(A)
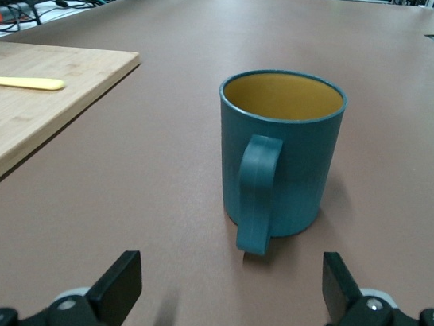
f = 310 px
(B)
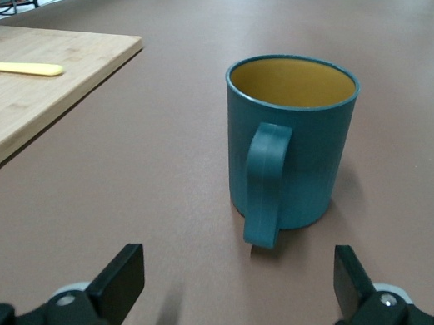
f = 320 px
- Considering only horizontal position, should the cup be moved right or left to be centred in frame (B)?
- left
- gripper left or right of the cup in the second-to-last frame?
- left
